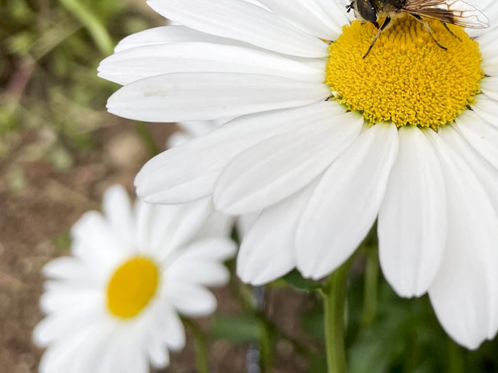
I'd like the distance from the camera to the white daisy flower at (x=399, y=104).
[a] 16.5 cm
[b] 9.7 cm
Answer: b
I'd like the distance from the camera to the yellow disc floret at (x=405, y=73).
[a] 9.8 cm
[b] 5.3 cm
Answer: a
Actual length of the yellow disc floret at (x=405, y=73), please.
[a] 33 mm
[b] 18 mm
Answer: b
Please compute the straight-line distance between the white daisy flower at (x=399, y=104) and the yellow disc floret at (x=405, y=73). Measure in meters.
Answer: 0.004 m
